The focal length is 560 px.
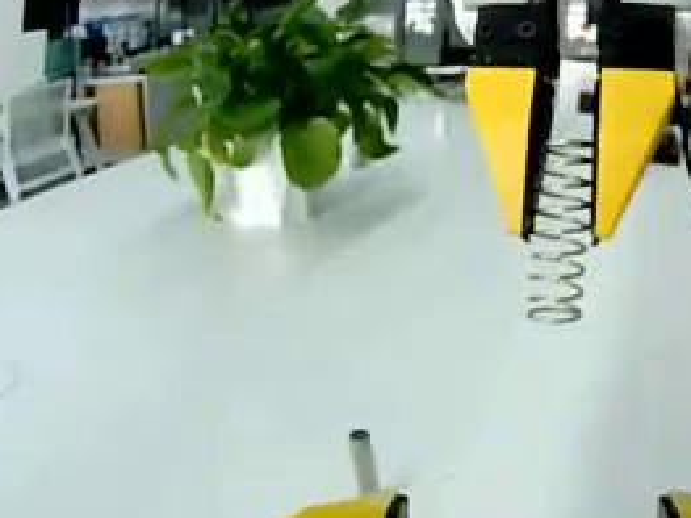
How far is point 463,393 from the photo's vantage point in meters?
0.383

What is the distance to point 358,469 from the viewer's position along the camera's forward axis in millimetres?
272

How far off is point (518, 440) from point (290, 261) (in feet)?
1.164

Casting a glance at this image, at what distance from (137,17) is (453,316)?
6.586 metres

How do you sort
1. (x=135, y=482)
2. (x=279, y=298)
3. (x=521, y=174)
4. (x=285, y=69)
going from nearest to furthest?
(x=521, y=174) → (x=135, y=482) → (x=279, y=298) → (x=285, y=69)

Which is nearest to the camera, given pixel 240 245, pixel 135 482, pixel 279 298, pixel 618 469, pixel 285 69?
pixel 618 469

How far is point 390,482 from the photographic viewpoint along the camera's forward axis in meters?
0.310

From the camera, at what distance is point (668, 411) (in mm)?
329

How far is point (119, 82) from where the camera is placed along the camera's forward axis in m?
4.425

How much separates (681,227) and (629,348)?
1.158 ft

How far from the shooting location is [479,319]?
18.77 inches

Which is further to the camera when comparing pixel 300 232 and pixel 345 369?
pixel 300 232

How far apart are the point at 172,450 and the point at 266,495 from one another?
0.081 metres

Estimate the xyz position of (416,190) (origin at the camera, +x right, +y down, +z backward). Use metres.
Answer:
(0.106, -0.104, -0.840)

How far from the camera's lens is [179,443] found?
1.161ft

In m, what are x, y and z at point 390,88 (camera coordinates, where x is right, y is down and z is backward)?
(0.052, -0.224, -0.715)

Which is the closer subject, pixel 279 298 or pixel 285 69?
pixel 279 298

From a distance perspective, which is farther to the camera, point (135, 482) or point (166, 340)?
point (166, 340)

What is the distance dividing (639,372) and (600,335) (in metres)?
0.062

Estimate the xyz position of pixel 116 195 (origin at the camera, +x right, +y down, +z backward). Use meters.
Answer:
(-0.411, -0.106, -0.924)

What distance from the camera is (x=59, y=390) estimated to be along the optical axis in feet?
1.359

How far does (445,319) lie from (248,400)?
7.47 inches

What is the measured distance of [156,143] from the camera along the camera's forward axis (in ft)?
2.537
